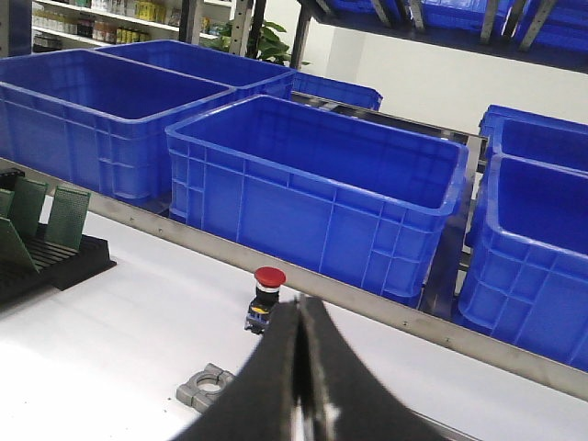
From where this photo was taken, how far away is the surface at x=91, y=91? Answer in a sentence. Relative to the camera, the surface at x=91, y=91 sits at a depth of 1.101m.
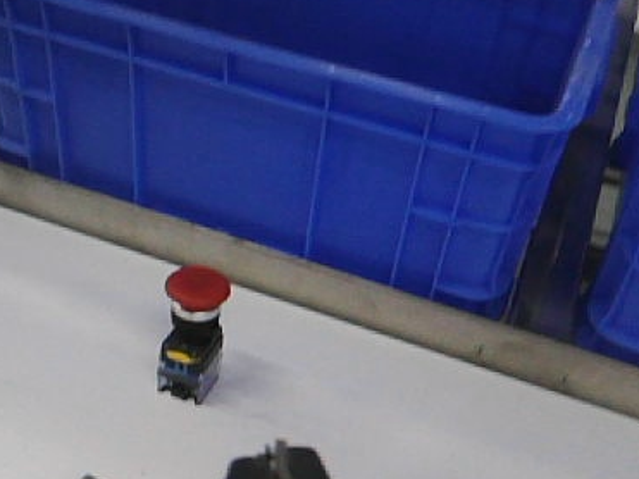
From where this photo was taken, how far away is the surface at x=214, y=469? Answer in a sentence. Relative to the camera, the surface at x=214, y=469 sits at a depth of 0.466m.
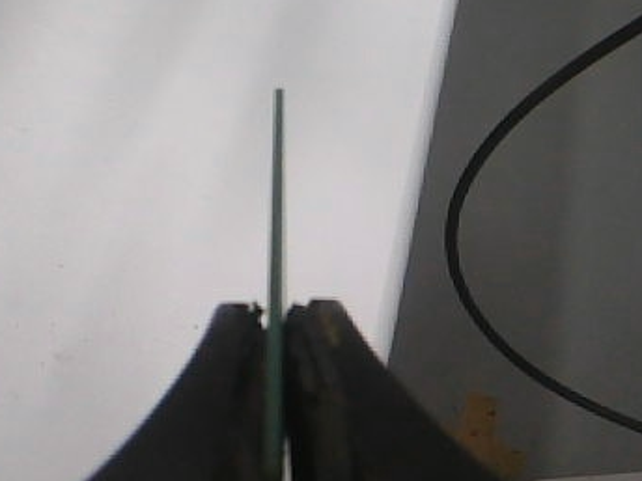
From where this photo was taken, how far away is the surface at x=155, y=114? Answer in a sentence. Relative to the camera, the surface at x=155, y=114 sits at a depth of 0.378m.
